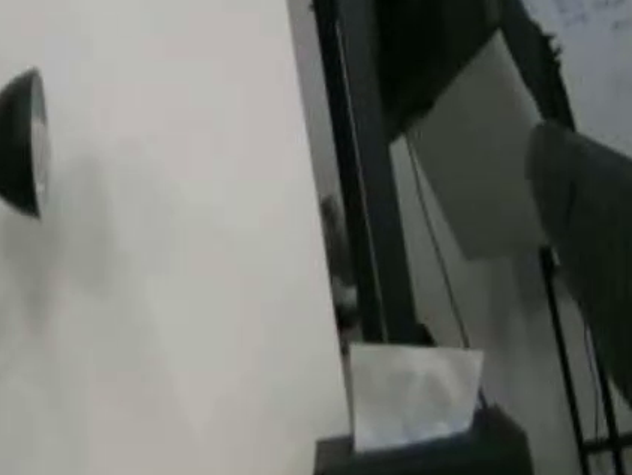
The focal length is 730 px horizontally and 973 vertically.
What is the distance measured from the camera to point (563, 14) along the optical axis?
284.6 centimetres

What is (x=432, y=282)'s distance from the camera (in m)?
3.013

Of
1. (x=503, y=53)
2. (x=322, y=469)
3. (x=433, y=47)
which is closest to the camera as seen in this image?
(x=322, y=469)

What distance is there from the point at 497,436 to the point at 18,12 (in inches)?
26.87

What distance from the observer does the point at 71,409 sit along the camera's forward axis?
2.932 feet

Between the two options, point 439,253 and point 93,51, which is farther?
point 439,253

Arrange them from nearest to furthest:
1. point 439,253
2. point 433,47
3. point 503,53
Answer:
point 433,47
point 503,53
point 439,253

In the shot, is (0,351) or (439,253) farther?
(439,253)

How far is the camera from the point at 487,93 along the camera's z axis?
1.920m

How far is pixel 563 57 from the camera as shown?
2852 mm

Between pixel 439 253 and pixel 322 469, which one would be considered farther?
pixel 439 253

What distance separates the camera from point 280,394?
0.893m

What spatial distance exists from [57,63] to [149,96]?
12.8 centimetres

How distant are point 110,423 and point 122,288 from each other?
0.126m

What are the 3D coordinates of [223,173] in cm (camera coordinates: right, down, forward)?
(-11.6, -6.0, 89.6)

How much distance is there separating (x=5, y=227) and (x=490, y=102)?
4.398ft

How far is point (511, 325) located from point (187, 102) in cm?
236.5

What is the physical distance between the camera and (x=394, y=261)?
40.71 inches

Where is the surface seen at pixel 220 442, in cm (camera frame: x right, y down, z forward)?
(-11.8, 18.5, 89.1)

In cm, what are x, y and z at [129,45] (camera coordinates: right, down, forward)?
(-23.9, -18.4, 89.7)

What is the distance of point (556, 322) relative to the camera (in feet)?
9.673

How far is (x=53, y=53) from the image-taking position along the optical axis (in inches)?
35.30

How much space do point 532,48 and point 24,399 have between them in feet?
4.851
